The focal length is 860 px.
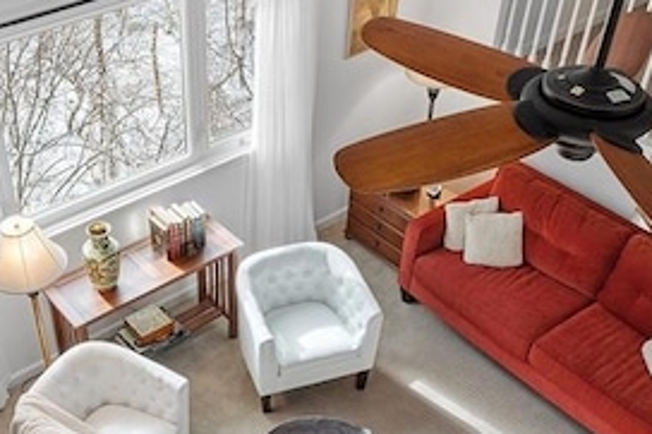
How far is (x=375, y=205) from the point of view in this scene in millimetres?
5167

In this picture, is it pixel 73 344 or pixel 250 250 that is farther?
pixel 250 250

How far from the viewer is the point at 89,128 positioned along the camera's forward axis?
13.5 feet

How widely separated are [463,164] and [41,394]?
2.54 m

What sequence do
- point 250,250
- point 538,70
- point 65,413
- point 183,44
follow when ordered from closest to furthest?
point 538,70 < point 65,413 < point 183,44 < point 250,250

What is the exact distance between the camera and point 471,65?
6.25ft

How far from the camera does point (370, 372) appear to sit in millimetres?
4508

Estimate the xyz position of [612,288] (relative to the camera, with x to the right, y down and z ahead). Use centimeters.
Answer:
(138, 35, 445)

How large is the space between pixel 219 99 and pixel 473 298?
1.69 metres

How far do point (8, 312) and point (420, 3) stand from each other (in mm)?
2999

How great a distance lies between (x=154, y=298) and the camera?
454 cm

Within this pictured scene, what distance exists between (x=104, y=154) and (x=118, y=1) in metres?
0.87

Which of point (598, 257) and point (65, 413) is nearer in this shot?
point (65, 413)

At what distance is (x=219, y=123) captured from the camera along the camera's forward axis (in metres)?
4.72

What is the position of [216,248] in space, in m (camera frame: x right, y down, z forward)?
(-0.56, 0.16, 4.35)

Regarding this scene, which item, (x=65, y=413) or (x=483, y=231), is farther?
(x=483, y=231)

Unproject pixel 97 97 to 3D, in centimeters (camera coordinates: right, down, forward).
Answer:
(-112, -59, 409)

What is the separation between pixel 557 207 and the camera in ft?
15.1

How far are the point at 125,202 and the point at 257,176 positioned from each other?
85cm

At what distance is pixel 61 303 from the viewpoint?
3.94 metres

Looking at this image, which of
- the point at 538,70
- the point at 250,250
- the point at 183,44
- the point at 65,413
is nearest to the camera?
the point at 538,70

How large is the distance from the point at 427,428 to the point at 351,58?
2.11 metres

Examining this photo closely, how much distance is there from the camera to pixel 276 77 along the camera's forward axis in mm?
4520
